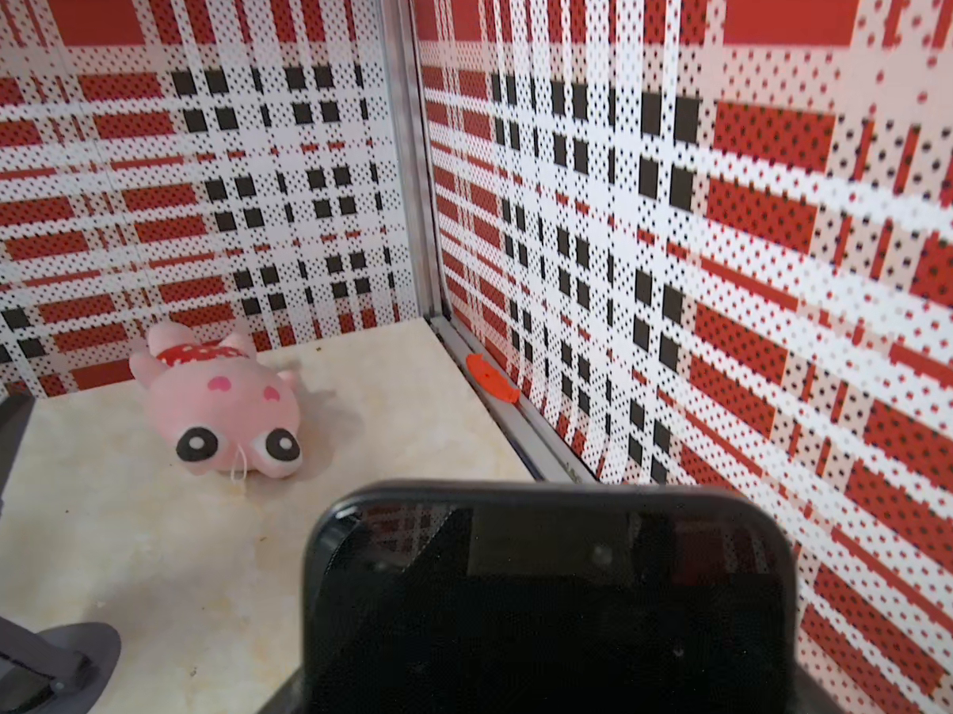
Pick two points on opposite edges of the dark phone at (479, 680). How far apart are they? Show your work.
Physical size ~ 7.0 cm
Edge pixels: (305, 680), (789, 680)
Size in pixels = 789 - 305 = 484 px
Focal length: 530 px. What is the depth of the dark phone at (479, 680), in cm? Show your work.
Distance = focal length * physical size / size in pixels = 530 * 7.0 / 484 = 7.7 cm
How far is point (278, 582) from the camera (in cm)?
37.6
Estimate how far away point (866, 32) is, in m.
0.20
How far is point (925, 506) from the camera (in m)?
0.23
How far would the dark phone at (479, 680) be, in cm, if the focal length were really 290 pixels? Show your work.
Distance = focal length * physical size / size in pixels = 290 * 7.0 / 484 = 4.2 cm
